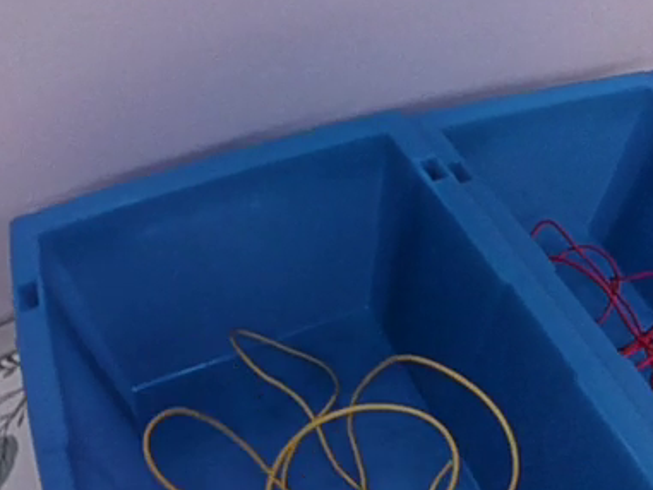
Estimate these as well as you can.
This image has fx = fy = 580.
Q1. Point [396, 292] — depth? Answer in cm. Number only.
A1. 25.0

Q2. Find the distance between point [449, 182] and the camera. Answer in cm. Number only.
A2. 19.6

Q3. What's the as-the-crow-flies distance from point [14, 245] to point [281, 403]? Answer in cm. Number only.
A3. 13.6

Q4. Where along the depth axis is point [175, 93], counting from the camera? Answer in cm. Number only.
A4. 27.8

